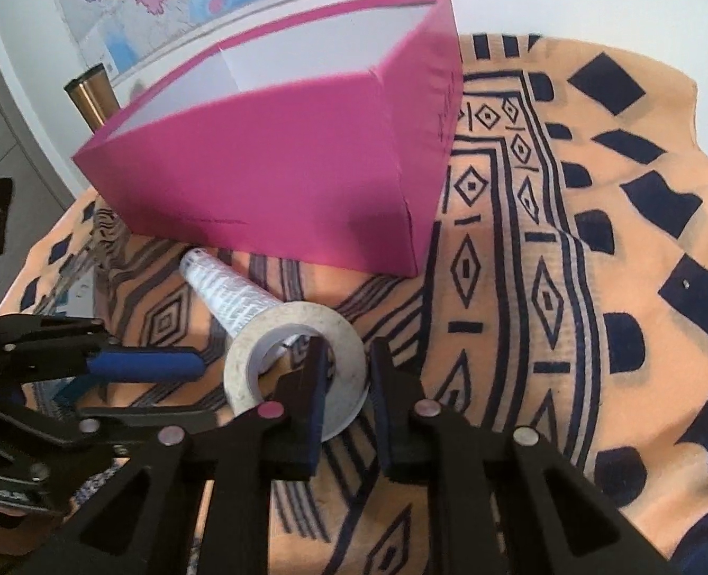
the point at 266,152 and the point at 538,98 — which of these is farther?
the point at 538,98

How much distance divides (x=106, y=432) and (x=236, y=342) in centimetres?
6.8

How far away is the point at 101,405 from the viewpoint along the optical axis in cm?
15.5

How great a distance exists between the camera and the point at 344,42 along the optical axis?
26.5cm

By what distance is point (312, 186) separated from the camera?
0.131 m

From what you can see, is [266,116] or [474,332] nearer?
[266,116]

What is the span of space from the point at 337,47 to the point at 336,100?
26.3 centimetres

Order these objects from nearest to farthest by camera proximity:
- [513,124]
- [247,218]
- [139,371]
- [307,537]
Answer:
[307,537] < [139,371] < [247,218] < [513,124]

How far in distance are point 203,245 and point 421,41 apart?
199mm

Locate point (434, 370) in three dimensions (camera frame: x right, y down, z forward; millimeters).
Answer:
(34, 35, 131)

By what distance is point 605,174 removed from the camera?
16.9cm

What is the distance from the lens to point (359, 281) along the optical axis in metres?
0.171

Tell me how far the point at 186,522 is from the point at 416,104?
0.514ft

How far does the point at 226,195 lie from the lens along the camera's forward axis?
0.158m

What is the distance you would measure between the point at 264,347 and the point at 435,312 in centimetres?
7.8

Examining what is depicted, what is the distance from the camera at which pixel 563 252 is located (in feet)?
0.469

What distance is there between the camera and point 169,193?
178mm

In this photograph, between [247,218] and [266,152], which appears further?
[247,218]

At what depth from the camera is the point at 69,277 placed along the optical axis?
10.34 inches

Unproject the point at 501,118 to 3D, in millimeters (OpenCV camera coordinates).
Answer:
(130, -145, 235)

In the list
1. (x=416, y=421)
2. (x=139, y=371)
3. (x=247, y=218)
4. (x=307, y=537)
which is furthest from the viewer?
(x=247, y=218)

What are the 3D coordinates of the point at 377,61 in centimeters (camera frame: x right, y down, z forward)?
(2.5, -23.2, 27.6)
